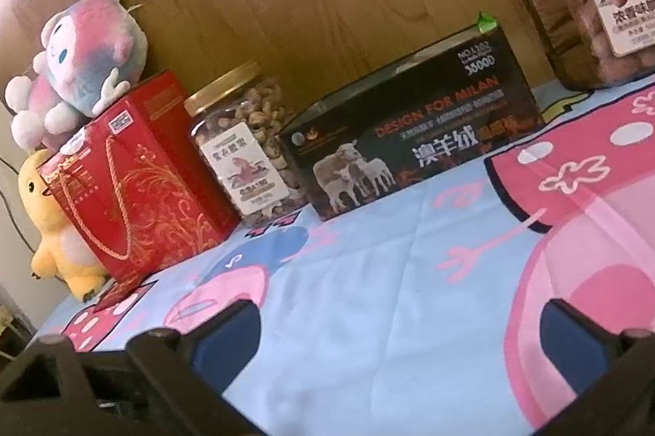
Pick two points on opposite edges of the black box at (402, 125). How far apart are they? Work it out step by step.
Real size ≈ 19.1 cm
Edges: (301, 176), (520, 67)
Size in the image = √((520 - 301)² + (176 - 67)²) = 245 px
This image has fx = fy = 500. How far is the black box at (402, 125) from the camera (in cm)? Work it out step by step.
Depth = focal length · real size / size in the image = 500 · 19.1 / 245 = 39.0 cm
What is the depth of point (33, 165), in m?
0.539
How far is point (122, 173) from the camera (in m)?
0.491
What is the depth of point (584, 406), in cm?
6.6
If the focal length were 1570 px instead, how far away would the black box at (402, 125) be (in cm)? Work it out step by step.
Depth = focal length · real size / size in the image = 1570 · 19.1 / 245 = 122.4 cm
